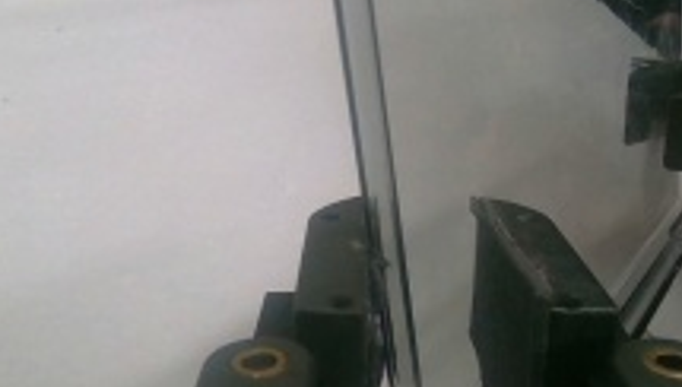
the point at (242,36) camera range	10.2 inches
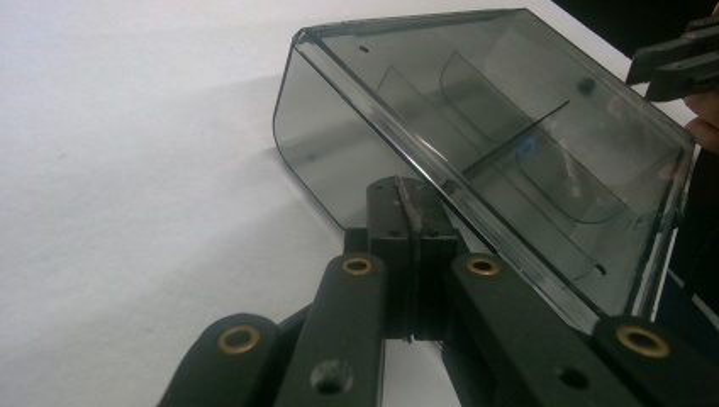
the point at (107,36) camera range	5.9 inches
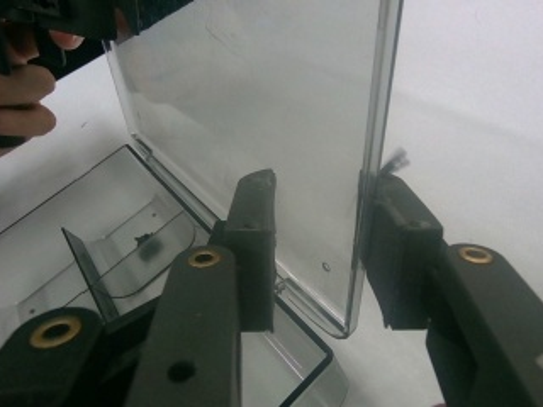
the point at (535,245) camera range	6.0 inches
